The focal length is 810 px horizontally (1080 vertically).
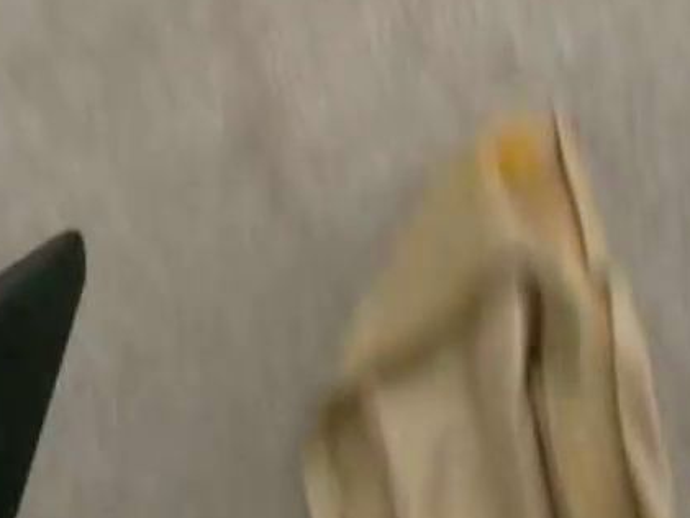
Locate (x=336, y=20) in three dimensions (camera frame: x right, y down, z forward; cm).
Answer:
(-0.2, -5.0, 22.1)

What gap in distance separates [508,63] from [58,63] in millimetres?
122

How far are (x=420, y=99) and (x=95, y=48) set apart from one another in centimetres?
8.7

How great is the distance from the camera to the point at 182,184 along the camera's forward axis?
0.662 ft

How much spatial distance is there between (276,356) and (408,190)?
0.155 feet

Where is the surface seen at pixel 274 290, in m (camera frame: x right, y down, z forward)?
(-0.017, 0.005, 0.195)

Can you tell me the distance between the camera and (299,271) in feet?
0.647

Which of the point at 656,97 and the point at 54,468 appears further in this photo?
the point at 656,97

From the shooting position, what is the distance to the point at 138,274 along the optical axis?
0.635 ft

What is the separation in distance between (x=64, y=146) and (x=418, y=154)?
0.090m

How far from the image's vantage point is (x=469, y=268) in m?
0.158

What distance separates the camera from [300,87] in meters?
0.213

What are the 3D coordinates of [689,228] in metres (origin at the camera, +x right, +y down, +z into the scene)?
(0.089, -0.006, 0.211)

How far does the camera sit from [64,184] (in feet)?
0.653

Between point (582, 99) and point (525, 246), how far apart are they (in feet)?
0.242

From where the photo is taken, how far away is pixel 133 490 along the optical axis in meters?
0.178

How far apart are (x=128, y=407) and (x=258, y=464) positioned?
31mm

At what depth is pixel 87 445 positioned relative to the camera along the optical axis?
181mm

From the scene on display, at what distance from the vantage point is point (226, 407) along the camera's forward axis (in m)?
0.185
